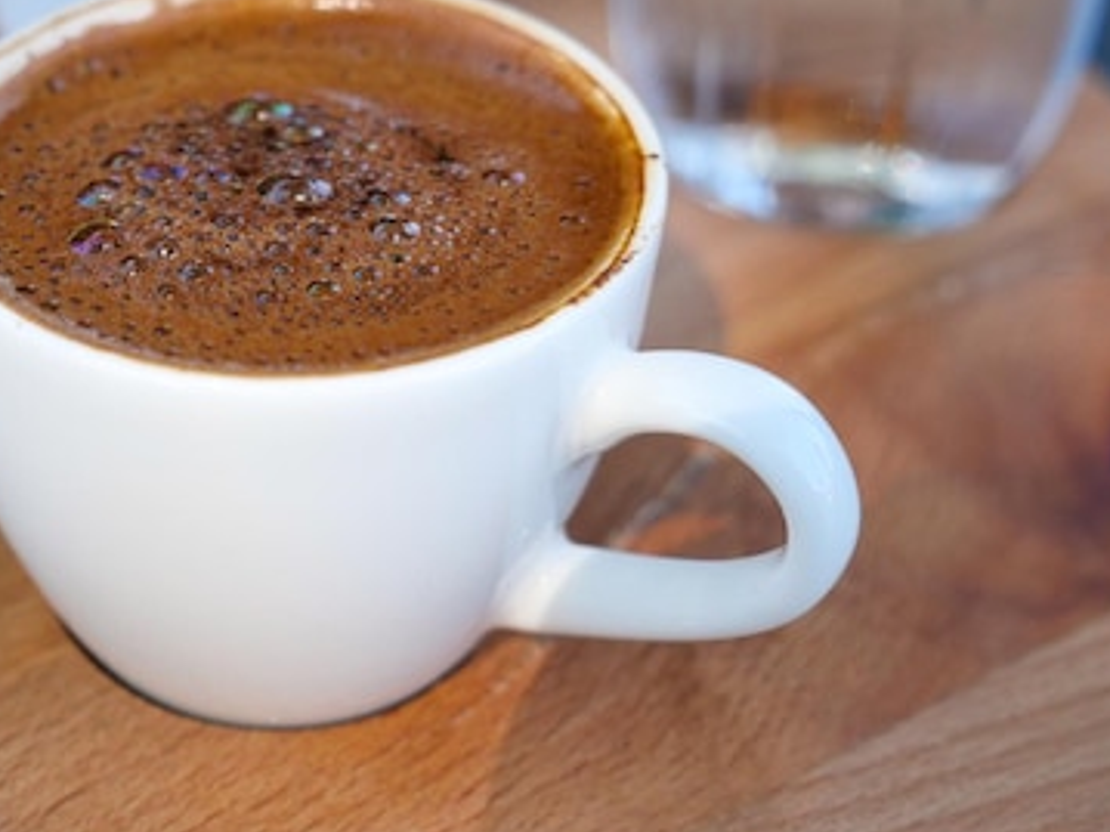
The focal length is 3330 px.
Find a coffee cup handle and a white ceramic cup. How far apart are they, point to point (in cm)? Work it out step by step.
Coffee cup handle: pixel (697, 583), depth: about 28.7 cm
White ceramic cup: pixel (350, 459), depth: about 27.1 cm
Offset in the image plane: about 3.3 cm
Depth offset = 28.7 - 27.1 = 1.6 cm
Straight-line distance = sqrt(offset in the image plane^2 + depth offset^2) = sqrt(3.3^2 + 1.6^2) = 3.7 cm
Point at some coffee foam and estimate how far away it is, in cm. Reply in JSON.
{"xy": [292, 187], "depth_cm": 29.3}
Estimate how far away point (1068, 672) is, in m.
0.299
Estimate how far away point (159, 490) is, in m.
0.275
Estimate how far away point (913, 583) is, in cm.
31.0
